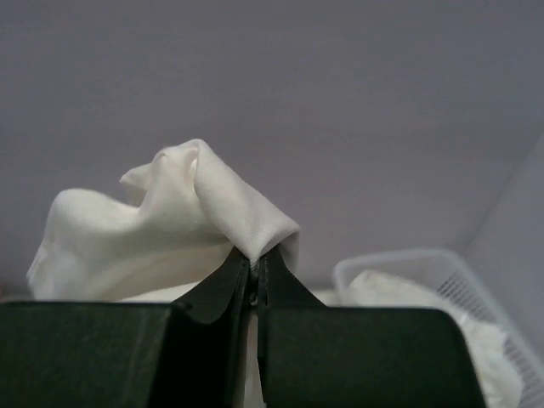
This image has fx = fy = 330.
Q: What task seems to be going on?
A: A gripper is lifting a piece of fabric.
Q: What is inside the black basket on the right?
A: The basket is white; it holds pale cloth.
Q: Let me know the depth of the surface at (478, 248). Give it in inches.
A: 25.4 inches
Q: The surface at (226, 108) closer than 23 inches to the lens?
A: yes
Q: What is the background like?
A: Plain grey, wall-like surfaces
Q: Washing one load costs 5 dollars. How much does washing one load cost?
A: 5 dollars
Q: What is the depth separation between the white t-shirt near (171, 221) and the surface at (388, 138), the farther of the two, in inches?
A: 13.7 inches
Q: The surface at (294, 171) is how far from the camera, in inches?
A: 20.5 inches
